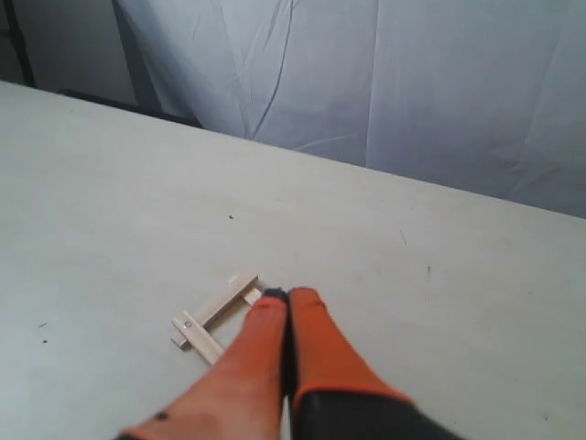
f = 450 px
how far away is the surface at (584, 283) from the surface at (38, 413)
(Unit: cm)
approximately 58.1 cm
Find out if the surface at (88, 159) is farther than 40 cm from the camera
yep
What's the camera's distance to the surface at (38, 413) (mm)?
approximately 397 mm
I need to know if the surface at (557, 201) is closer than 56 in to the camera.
yep
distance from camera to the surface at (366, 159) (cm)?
approximately 86.4 cm
